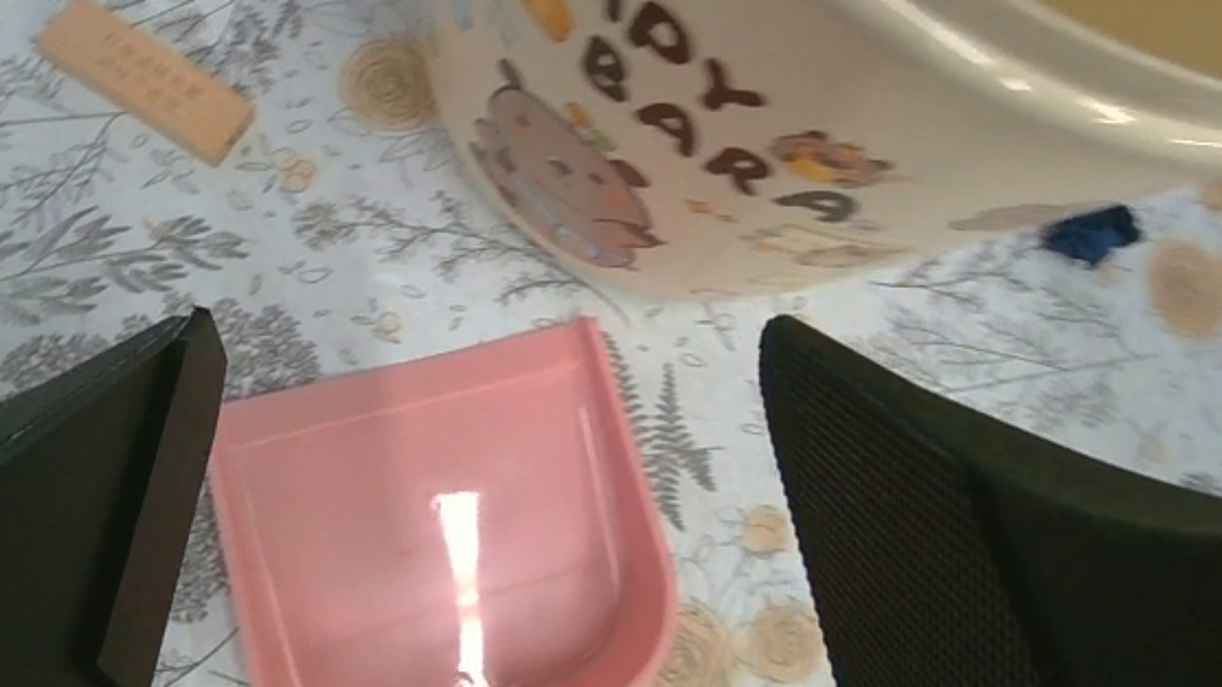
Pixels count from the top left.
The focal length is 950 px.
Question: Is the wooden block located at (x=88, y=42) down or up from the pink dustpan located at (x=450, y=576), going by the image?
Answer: Up

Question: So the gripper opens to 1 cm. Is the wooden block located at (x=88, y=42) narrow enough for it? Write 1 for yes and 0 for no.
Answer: 0

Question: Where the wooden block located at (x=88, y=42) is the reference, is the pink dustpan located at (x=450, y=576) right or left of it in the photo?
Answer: Right

